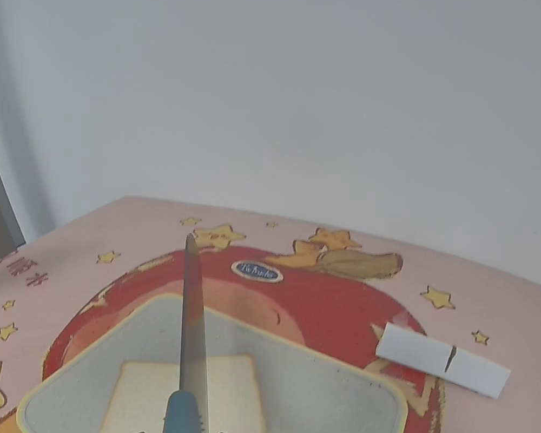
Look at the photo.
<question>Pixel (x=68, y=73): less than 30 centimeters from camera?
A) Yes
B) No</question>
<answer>B) No</answer>
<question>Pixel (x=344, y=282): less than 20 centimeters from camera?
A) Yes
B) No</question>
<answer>B) No</answer>
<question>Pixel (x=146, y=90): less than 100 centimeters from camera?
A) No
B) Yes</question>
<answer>B) Yes</answer>
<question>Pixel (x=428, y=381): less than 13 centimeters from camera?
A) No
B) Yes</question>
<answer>A) No</answer>
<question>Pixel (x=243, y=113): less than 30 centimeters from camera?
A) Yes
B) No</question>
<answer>B) No</answer>
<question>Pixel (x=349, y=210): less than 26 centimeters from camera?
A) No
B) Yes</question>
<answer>A) No</answer>
